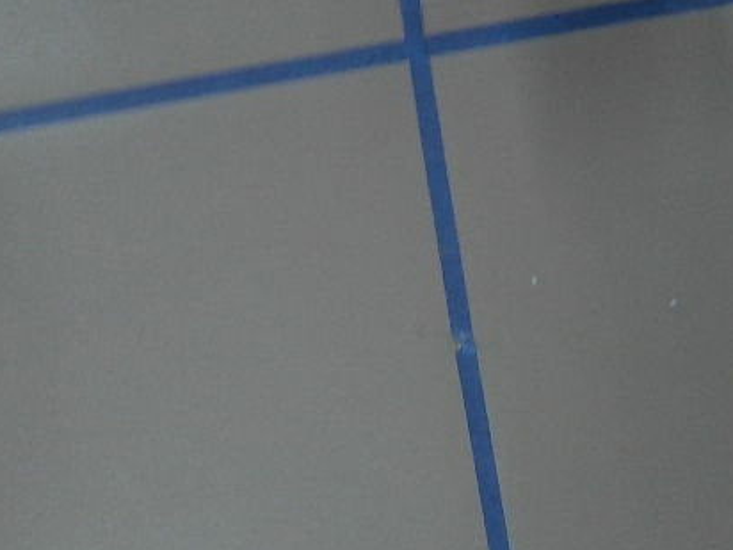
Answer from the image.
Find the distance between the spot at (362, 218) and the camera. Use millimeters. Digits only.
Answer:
391
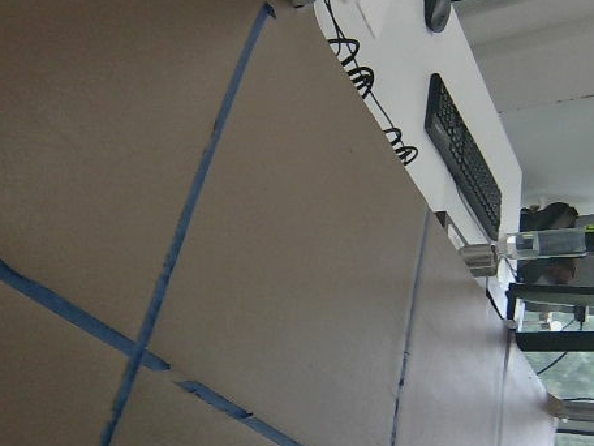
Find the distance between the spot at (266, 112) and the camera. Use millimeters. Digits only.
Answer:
550
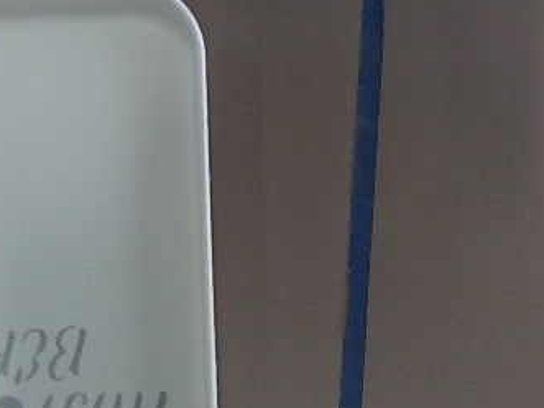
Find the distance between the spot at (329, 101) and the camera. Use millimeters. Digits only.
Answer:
342
